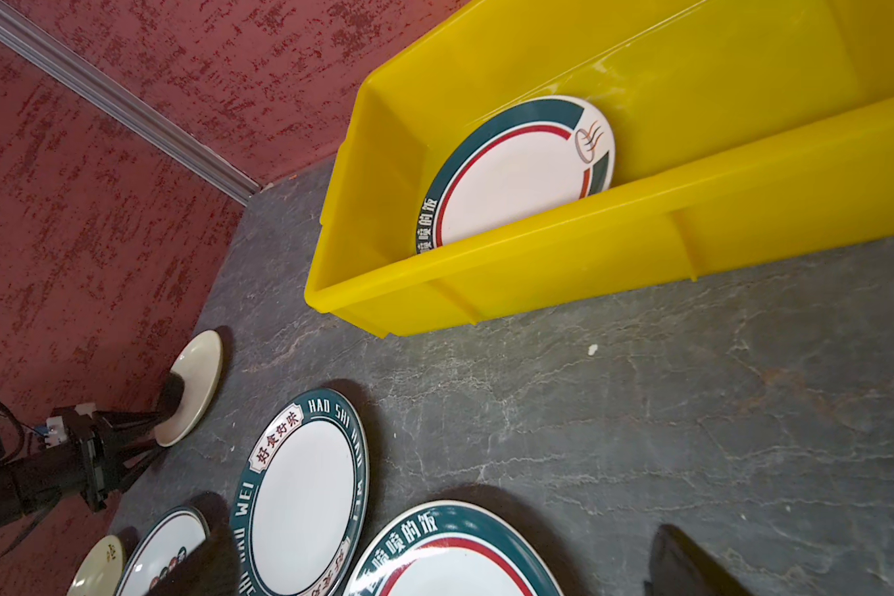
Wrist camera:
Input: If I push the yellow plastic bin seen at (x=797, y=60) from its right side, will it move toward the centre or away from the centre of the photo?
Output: toward the centre
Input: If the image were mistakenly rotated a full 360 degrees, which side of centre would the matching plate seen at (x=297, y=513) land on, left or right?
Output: left
